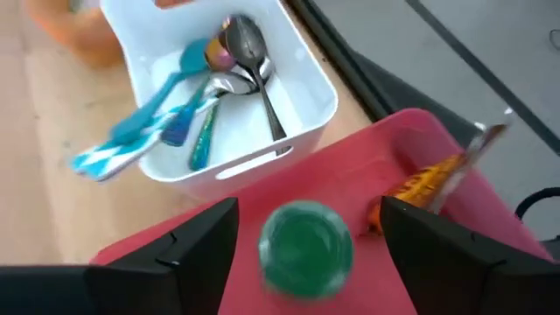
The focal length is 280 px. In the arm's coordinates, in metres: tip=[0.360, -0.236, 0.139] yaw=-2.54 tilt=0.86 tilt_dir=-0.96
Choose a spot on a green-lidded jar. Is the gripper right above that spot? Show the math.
Green-lidded jar: at (305, 245)
Spot straight below the gripper: (304, 224)
Gap right in the picture ≈ 0.001 m
Gap up in the picture ≈ -0.009 m
Picture right, in the arm's axes = (cos(yaw), sin(yaw)) = (cos(-2.54), sin(-2.54)) = (-0.824, -0.566)
Picture up, in the arm's axes = (-sin(yaw), cos(yaw)) = (0.566, -0.824)
Move = gap right * picture right + gap up * picture up = 0.001 * (-0.824, -0.566) + (-0.009) * (0.566, -0.824) = (-0.006, 0.007) m
New position = tip + move = (0.360, -0.236) + (-0.006, 0.007) = (0.354, -0.229) m
Distance to move = sqrt((-0.006)^2 + 0.007^2) = 0.009 m
Lined up (within 0.02 m)? 0.009 < 0.02, so yes
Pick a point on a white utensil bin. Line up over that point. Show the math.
White utensil bin: at (305, 87)
Spot straight below the gripper: (304, 224)
Gap right in the picture ≈ 0.009 m
Gap up in the picture ≈ 0.132 m
Picture right, in the arm's axes = (cos(yaw), sin(yaw)) = (cos(-2.54), sin(-2.54)) = (-0.824, -0.566)
Picture up, in the arm's axes = (-sin(yaw), cos(yaw)) = (0.566, -0.824)
Move = gap right * picture right + gap up * picture up = 0.009 * (-0.824, -0.566) + 0.132 * (0.566, -0.824) = (0.067, -0.114) m
New position = tip + move = (0.360, -0.236) + (0.067, -0.114) = (0.427, -0.350) m
Distance to move = sqrt(0.067^2 + (-0.114)^2) = 0.132 m
Lined up before moving (within 0.02 m)? 0.132 >= 0.02, so no
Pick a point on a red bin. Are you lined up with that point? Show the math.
Red bin: at (420, 150)
Spot straight below the gripper: (304, 224)
Gap right in the picture ≈ 0.100 m
Gap up in the picture ≈ 0.078 m
Picture right, in the arm's axes = (cos(yaw), sin(yaw)) = (cos(-2.54), sin(-2.54)) = (-0.824, -0.566)
Picture up, in the arm's axes = (-sin(yaw), cos(yaw)) = (0.566, -0.824)
Move = gap right * picture right + gap up * picture up = 0.100 * (-0.824, -0.566) + 0.078 * (0.566, -0.824) = (-0.038, -0.121) m
New position = tip + move = (0.360, -0.236) + (-0.038, -0.121) = (0.322, -0.357) m
Distance to move = sqrt((-0.038)^2 + (-0.121)^2) = 0.127 m
Lined up (within 0.02 m)? 0.127 >= 0.02, so no
